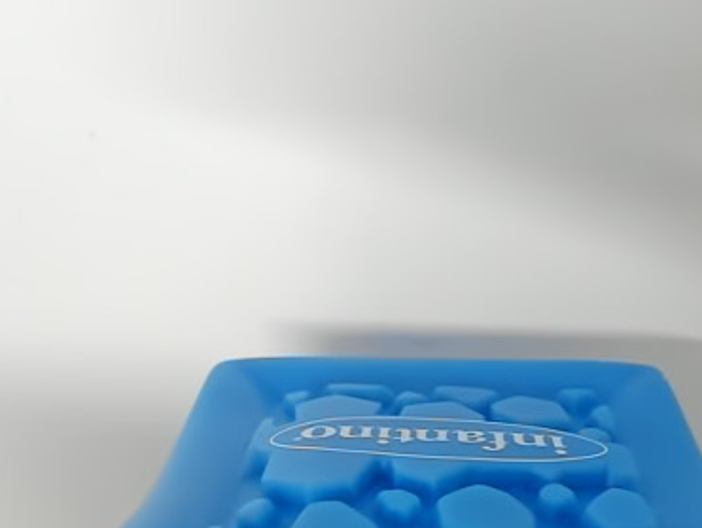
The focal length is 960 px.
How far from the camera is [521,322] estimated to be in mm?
130

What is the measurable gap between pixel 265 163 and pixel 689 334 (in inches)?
2.44

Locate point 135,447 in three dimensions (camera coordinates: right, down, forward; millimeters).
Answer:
(-31, 26, 140)

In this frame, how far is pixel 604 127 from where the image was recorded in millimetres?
124

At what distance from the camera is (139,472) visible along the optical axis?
14.0 cm

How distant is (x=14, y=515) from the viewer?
14.4 centimetres

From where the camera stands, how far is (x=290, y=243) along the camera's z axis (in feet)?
0.431

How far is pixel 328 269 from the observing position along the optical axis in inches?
5.18

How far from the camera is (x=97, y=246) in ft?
0.440

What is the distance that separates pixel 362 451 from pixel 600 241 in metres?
0.052

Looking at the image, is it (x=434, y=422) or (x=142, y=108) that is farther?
(x=142, y=108)

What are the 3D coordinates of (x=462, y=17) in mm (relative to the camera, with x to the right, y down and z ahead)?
(14, -31, 123)

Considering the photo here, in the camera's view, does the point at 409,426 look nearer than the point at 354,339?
Yes

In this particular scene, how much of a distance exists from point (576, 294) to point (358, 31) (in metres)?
0.045

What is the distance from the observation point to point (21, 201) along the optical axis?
5.27 inches

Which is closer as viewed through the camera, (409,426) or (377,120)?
(409,426)

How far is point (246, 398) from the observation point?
0.108 metres

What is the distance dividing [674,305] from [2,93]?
0.093 meters

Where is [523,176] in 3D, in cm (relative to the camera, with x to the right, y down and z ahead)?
(2.3, -1.2, 12.6)

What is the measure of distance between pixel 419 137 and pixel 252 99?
2.2 centimetres
